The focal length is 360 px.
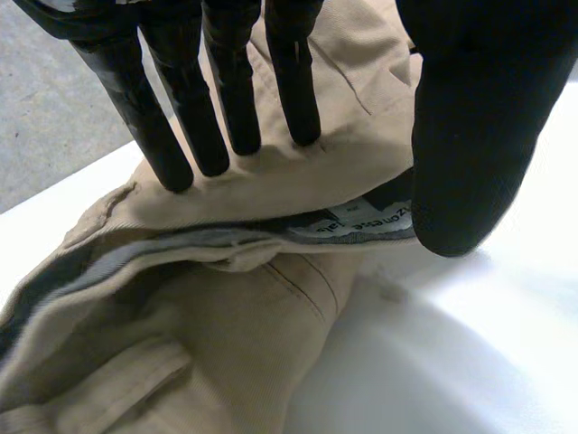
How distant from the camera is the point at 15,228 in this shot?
54.8cm

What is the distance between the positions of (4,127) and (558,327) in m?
0.796

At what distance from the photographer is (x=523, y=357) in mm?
250

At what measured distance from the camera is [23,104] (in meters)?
0.599

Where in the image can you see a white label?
(361,217)

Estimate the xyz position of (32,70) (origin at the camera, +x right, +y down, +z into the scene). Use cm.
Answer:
(-43.2, -25.1, 59.1)

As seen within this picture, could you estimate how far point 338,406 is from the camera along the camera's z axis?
0.792 ft

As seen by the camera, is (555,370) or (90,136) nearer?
(555,370)

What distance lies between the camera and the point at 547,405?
228mm

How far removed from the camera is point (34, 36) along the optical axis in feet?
1.901

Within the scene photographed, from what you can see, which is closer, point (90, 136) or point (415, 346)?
point (415, 346)

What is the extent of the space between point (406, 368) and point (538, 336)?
100 millimetres

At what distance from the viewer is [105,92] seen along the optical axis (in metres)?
0.655

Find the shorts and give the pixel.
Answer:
(271, 316)

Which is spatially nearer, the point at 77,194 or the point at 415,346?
the point at 415,346

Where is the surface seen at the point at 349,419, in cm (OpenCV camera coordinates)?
(4.0, 13.2, 23.4)

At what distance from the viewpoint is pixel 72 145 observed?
653mm

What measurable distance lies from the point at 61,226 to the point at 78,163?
22.3 centimetres

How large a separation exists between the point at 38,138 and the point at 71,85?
11.2 cm
